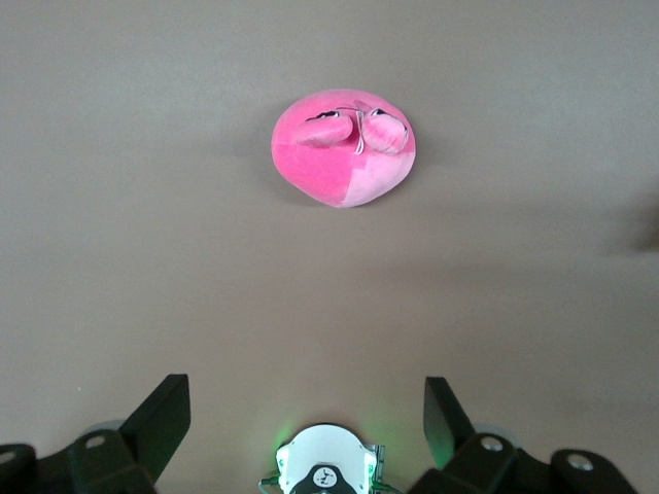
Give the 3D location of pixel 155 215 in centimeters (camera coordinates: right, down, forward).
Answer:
(-27.4, -5.6, 61.6)

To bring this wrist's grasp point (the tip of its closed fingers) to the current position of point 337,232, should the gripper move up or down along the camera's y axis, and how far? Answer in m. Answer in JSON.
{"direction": "up", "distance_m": 0.092}

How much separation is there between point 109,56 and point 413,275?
1.781 ft

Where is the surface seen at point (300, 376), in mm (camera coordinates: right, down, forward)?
(-56, 214, 685)

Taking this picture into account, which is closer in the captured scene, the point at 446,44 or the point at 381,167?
the point at 381,167

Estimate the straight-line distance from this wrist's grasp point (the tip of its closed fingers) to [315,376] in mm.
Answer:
541

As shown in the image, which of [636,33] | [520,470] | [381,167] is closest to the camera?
[520,470]

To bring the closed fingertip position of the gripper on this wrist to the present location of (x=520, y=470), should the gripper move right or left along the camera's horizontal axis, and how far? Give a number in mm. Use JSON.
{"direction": "right", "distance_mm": 58}

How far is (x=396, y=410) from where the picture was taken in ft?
2.279

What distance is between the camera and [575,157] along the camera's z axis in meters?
0.564

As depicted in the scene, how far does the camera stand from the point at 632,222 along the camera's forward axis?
586 mm

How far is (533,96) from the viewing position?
0.544 metres

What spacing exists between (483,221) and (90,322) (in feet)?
2.182

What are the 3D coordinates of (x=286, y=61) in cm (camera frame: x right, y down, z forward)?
(-6.3, -26.2, 54.6)

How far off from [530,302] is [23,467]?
660mm

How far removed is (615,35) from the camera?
519 mm

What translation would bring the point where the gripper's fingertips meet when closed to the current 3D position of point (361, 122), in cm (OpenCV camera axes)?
(4.2, -19.8, 25.8)

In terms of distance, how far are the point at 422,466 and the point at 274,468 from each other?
275 millimetres

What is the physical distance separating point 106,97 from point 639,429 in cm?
101.3

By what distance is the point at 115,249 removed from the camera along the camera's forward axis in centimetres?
63.5

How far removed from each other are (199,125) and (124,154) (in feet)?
0.413

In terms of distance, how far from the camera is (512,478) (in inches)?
3.78

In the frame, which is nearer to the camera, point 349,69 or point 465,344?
point 349,69

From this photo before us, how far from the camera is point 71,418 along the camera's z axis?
2.403 ft

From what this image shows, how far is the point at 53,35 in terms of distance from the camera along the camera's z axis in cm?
55.1

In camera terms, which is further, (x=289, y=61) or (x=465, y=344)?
(x=465, y=344)

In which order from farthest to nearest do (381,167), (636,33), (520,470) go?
(636,33) → (381,167) → (520,470)
